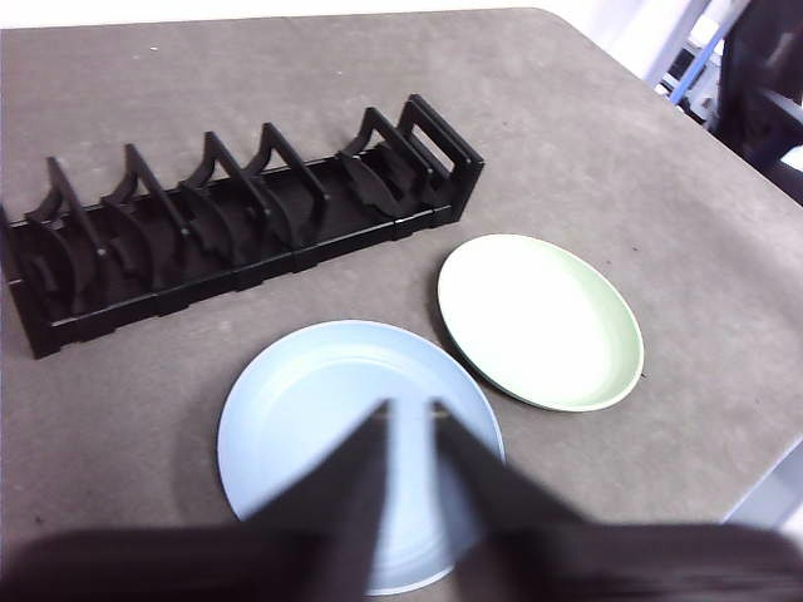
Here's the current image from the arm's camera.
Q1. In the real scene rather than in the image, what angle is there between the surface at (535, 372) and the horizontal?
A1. 1 deg

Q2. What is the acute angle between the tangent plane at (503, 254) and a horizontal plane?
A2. 39 deg

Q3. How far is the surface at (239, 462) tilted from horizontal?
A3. 40 deg

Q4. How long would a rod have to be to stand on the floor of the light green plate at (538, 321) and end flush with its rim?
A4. 1.9 cm

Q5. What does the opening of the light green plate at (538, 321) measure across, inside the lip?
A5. 17.9 cm

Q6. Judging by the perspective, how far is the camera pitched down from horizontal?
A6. 48 deg

